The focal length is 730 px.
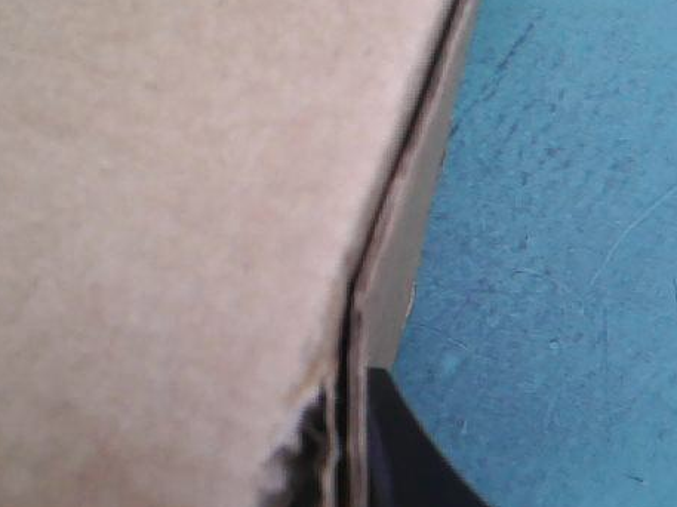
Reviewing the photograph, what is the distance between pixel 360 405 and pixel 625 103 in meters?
0.23

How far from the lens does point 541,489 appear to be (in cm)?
24.7

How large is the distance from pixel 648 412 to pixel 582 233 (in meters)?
0.07

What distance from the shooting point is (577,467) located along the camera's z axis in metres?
0.25

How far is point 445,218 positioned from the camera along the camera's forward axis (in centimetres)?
27.8

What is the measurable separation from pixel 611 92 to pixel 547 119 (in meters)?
0.03

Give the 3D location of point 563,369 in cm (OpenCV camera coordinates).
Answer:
(7.8, 4.0, 25.8)

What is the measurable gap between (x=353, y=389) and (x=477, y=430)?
0.16 m

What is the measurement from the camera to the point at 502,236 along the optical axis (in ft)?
0.90

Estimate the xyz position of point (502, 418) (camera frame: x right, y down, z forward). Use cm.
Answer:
(5.6, 5.6, 25.4)

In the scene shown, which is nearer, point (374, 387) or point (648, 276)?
point (374, 387)

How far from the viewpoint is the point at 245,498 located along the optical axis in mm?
80

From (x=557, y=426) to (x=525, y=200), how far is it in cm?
8.2

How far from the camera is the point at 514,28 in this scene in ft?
0.98

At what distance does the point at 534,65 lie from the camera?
0.29 meters

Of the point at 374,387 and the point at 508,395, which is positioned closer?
the point at 374,387

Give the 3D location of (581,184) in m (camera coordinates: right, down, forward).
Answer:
(0.091, -0.026, 0.278)

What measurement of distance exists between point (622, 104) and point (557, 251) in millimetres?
67

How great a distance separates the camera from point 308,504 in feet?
0.27

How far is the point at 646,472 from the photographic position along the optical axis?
0.25 m

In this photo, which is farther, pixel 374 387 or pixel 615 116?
pixel 615 116
